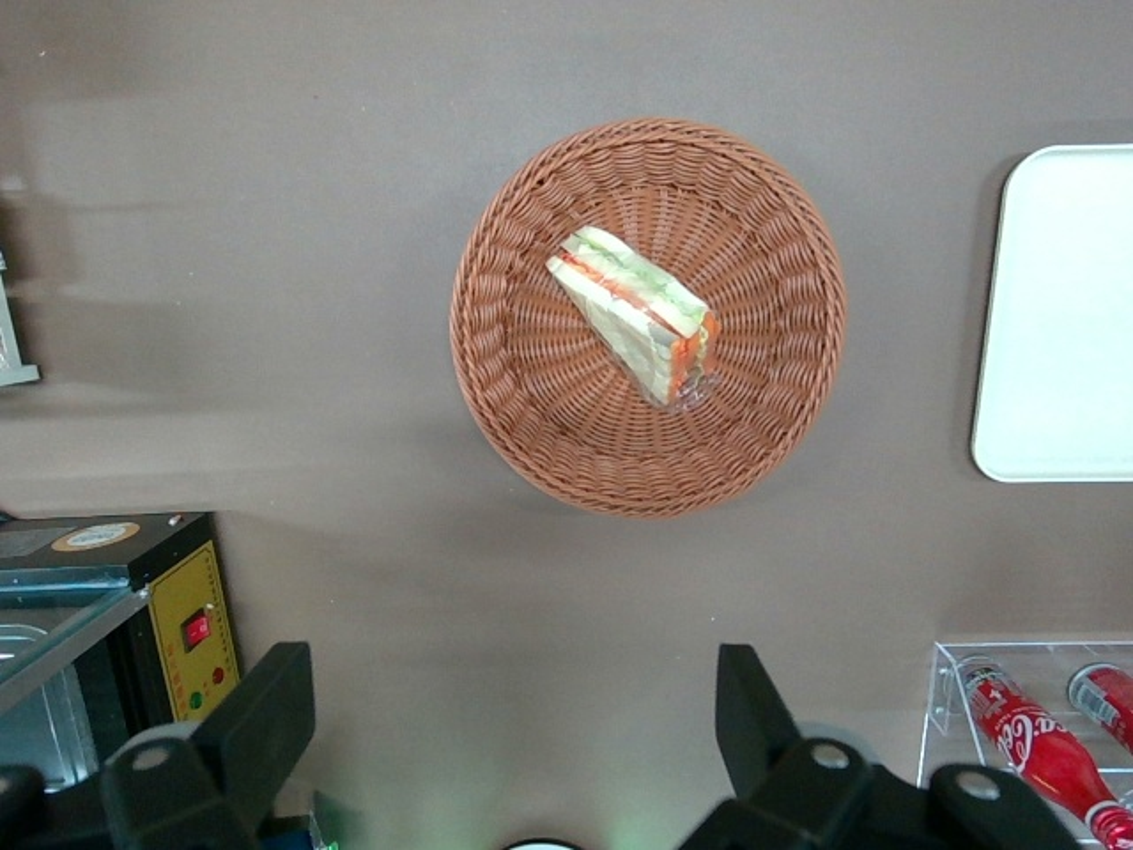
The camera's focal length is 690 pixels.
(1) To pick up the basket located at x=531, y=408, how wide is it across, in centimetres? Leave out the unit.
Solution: 29.2
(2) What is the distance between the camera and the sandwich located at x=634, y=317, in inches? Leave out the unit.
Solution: 17.9
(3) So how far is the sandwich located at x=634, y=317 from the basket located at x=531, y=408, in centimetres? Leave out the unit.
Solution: 14.5
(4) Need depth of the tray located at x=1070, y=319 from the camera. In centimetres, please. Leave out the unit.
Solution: 55.1
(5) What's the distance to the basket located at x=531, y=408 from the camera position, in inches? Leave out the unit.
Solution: 22.3
